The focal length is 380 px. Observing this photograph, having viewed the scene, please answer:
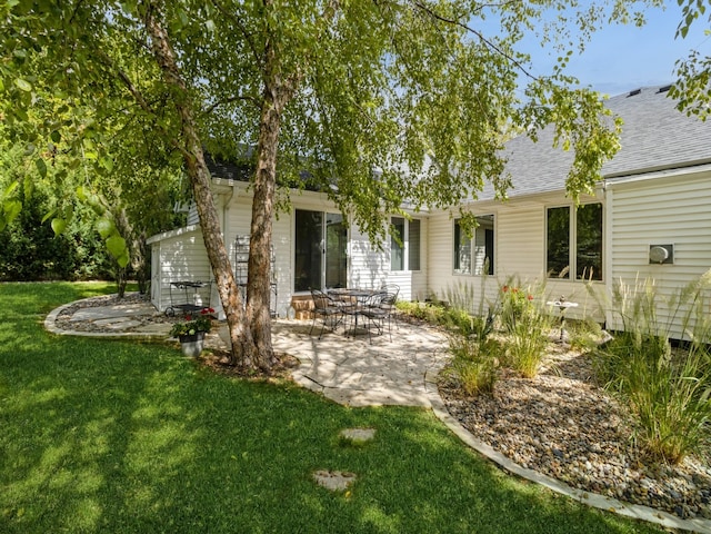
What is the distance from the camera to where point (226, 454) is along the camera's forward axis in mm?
3059

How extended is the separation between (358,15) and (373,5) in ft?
1.64

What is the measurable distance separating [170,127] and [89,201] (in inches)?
136

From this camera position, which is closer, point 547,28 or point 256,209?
point 256,209

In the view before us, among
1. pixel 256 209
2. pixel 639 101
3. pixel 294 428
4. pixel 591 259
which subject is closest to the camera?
pixel 294 428

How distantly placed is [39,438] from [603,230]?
380 inches

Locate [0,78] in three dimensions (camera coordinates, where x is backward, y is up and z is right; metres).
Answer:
(-1.36, 0.67, -1.26)

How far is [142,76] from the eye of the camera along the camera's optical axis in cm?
671

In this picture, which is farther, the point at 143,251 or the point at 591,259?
the point at 143,251

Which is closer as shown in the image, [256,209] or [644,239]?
[256,209]

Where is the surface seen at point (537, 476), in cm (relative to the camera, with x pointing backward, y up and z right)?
(-292, -159, 138)

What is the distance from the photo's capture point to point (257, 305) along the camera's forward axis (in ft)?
16.8

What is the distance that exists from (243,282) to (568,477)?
7.03 m

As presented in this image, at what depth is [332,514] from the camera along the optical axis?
2432 millimetres

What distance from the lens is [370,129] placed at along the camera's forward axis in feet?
18.6

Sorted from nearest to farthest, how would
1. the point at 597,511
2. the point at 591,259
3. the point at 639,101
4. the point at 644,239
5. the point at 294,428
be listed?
the point at 597,511 < the point at 294,428 < the point at 644,239 < the point at 591,259 < the point at 639,101

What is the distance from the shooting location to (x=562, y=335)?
732 centimetres

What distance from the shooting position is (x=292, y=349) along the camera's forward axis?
6219 mm

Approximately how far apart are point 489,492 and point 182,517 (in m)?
2.04

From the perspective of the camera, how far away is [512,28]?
23.6ft

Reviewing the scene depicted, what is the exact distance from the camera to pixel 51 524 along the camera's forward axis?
2.31 m

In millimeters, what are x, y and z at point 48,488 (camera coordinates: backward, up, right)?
(-2609, -1504, -2085)

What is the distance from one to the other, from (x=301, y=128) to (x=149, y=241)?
5.18m
